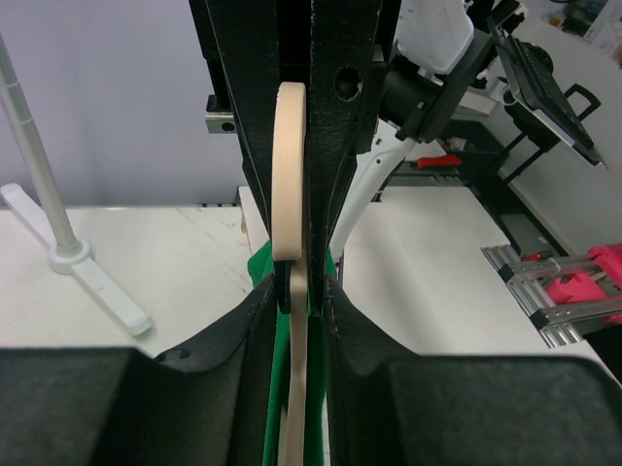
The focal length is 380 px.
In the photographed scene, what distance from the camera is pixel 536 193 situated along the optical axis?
252.1cm

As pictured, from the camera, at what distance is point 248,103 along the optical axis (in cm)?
12.2

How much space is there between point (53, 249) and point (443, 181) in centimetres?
89.1

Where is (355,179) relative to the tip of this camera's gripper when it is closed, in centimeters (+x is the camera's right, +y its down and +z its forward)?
(5.4, -9.3, 31.1)

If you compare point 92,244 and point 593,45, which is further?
point 593,45

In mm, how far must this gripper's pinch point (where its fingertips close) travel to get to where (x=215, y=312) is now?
477

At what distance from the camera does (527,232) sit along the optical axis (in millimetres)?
2408

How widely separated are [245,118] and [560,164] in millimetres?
2744

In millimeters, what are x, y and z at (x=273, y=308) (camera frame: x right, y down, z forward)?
(-12, 20, 105)

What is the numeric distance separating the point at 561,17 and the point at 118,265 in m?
2.820

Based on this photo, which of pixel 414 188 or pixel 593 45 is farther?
pixel 593 45

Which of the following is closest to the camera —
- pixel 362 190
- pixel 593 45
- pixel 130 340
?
pixel 362 190

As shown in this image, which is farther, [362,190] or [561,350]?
[561,350]

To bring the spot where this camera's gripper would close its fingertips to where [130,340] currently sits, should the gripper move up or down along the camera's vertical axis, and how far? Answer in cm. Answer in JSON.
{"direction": "down", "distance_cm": 12.3}

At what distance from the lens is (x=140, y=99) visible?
611 millimetres

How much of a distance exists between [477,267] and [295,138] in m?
0.794

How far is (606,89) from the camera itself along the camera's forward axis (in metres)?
2.068

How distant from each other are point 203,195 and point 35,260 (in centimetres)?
31.1

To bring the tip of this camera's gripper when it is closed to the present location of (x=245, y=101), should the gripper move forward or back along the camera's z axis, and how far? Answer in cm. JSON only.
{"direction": "back", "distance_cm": 2.7}

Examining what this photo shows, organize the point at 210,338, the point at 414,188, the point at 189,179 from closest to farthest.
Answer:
the point at 210,338, the point at 189,179, the point at 414,188

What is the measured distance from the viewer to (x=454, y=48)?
1.193 ft

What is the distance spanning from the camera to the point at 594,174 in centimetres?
216.7

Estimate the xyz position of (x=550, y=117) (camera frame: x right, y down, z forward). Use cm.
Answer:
(33.0, -16.7, 52.9)

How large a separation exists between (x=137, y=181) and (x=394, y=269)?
0.521 m

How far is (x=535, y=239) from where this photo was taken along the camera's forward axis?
2.378 metres

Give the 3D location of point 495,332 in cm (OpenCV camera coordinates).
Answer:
(33.0, 17.9, 69.7)

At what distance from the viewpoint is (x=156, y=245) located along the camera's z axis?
652 millimetres
